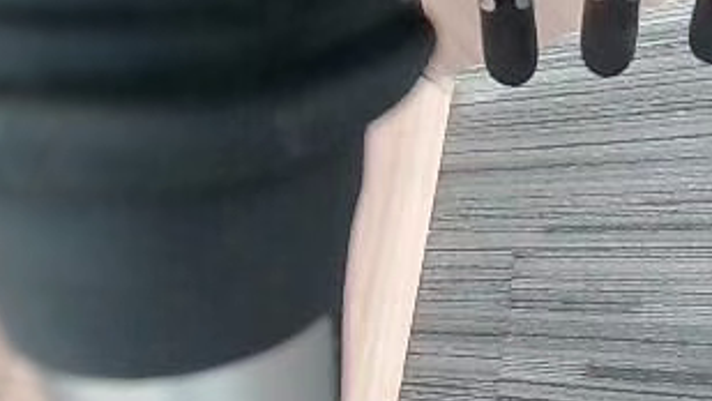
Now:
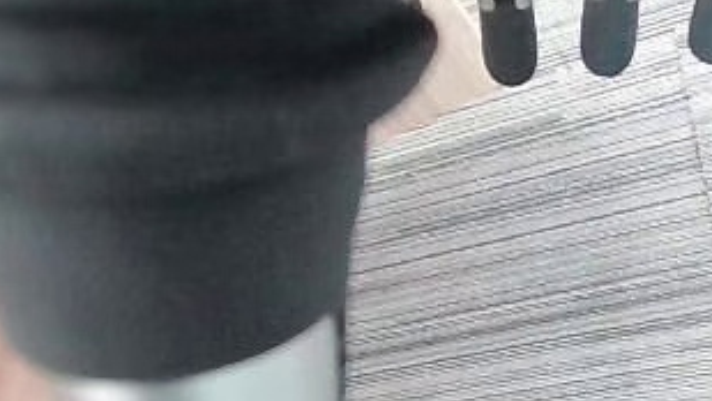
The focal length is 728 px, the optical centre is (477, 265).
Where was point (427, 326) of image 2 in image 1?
[677, 209]
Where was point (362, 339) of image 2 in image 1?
[604, 212]
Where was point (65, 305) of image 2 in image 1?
on the gripper
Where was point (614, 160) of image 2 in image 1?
out of view
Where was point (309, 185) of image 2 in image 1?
on the gripper
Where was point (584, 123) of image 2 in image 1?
out of view
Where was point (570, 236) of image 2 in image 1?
out of view
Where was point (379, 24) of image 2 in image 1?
on the gripper
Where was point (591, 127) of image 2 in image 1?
out of view
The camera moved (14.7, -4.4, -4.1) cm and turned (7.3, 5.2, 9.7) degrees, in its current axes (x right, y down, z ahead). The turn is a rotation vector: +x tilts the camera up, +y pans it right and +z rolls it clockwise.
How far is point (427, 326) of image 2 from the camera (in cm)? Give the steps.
Match in image 1: (677, 209)
Lens distortion: small
With the camera's turn undone = (677, 209) rotated by (-7.3, -5.2, -9.7) degrees = (603, 275)
Disparity in x = 603 - 427 = 176 px
Pixels from centre = 603 - 477 = 126 px
Depth = (focal length × move right - pixels from centre × move ahead) / disparity = (728 × 14.7 - 126 × (-4.1)) / 176 = (10701.6 - (-516.6)) / 176 = 11218.2 / 176 = 63.7 cm
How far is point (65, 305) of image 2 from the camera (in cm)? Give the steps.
Match in image 1: it moves with the camera, so can't triangulate
Depth ≈ 6.3 cm
